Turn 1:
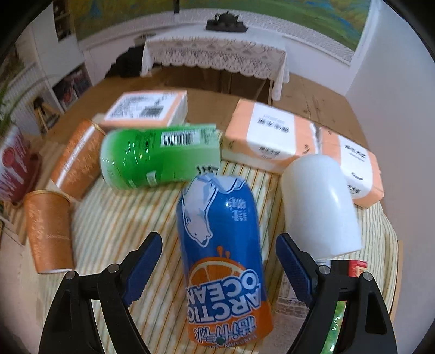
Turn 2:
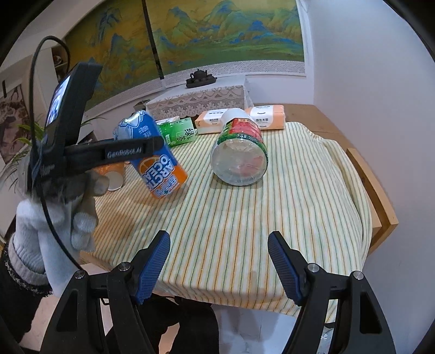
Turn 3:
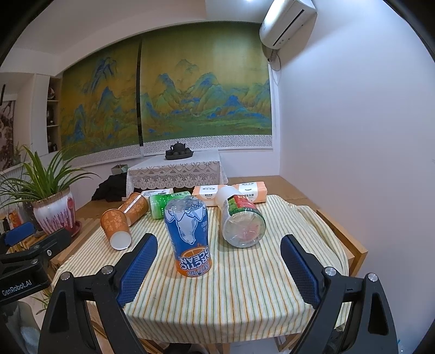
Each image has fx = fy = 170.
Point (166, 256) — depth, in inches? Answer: In this image, the depth of point (166, 256) is roughly 12.1 inches.
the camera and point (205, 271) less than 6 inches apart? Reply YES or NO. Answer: NO.
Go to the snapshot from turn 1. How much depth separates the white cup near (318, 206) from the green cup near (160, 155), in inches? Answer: Seen from the camera, the green cup near (160, 155) lies further off than the white cup near (318, 206) by about 1.0 inches.
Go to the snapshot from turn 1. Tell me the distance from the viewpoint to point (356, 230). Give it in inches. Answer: The z-distance from the camera to point (356, 230) is 3.9 inches.
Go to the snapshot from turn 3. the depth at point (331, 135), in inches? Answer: Seen from the camera, point (331, 135) lies at a depth of 34.9 inches.
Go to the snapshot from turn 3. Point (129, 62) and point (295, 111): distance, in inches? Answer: The vector from point (129, 62) to point (295, 111) has a length of 77.0 inches.
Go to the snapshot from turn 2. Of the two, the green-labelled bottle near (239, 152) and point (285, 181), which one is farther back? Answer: Between the green-labelled bottle near (239, 152) and point (285, 181), the more distant from the lens is point (285, 181).
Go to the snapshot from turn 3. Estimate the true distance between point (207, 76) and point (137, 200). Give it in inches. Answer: Going straight from point (207, 76) to point (137, 200) covers 65.9 inches.
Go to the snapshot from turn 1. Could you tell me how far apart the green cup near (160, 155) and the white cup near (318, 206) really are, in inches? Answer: The vector from the green cup near (160, 155) to the white cup near (318, 206) has a length of 5.5 inches.
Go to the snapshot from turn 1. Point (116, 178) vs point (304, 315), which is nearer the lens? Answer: Looking at point (116, 178) and point (304, 315), what sits nearer the lens is point (304, 315).
